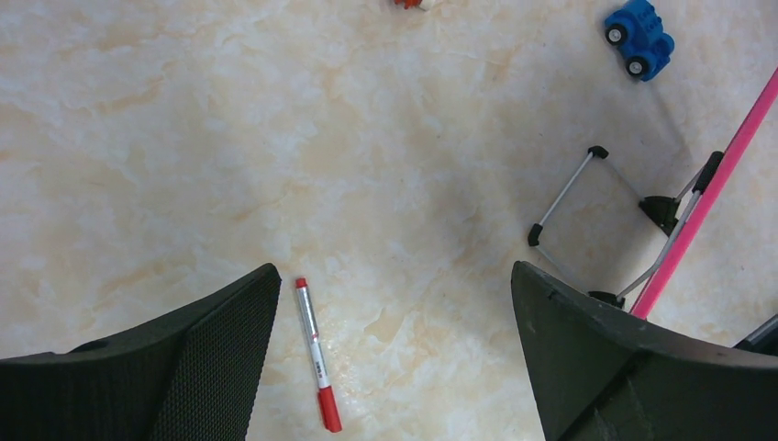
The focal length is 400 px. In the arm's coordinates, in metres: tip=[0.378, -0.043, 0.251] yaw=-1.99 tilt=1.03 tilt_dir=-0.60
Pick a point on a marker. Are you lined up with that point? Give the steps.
Marker: at (330, 417)
Spot straight below the gripper: (325, 274)
Error right in the picture ≈ 0.007 m
Error up in the picture ≈ -0.129 m
Picture right, in the arm's axes = (cos(yaw), sin(yaw)) = (cos(-1.99), sin(-1.99)) = (-0.407, -0.913)
Picture up, in the arm's axes = (-sin(yaw), cos(yaw)) = (0.913, -0.407)
Move = error right * picture right + error up * picture up = 0.007 * (-0.407, -0.913) + (-0.129) * (0.913, -0.407) = (-0.121, 0.046) m
New position = tip + move = (0.378, -0.043) + (-0.121, 0.046) = (0.257, 0.003) m
Distance to move = sqrt((-0.121)^2 + 0.046^2) = 0.129 m
Lined up (within 0.02 m)? 0.129 >= 0.02, so no
